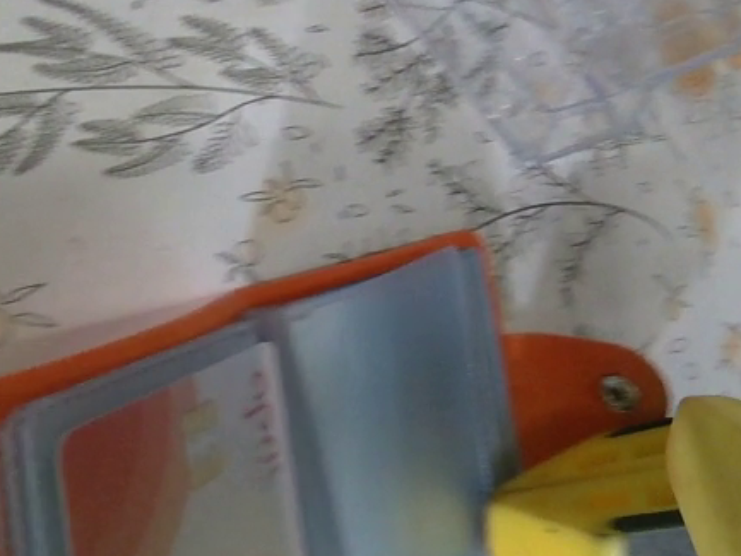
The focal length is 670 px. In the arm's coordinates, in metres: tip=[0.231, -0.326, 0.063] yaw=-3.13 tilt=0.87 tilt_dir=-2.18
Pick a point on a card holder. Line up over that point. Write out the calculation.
Card holder: pixel (334, 269)
Where the gripper would land: (211, 413)
Offset right in the image ≈ 0.032 m
Offset up in the image ≈ 0.030 m
Image right, in the arm's axes = (cos(yaw), sin(yaw)) = (cos(-3.13), sin(-3.13)) = (-1.000, -0.012)
Image up, in the arm's axes = (-sin(yaw), cos(yaw)) = (0.012, -1.000)
Move = offset right × image right + offset up × image up = 0.032 × (-1.000, -0.012) + 0.030 × (0.012, -1.000) = (-0.032, -0.030) m
Target = tip + move = (0.231, -0.326) + (-0.032, -0.030) = (0.199, -0.356) m
Length of the move = √((-0.032)² + (-0.030)²) = 0.044 m
Lined up already (within 0.02 m)? 0.044 ≥ 0.02, so no
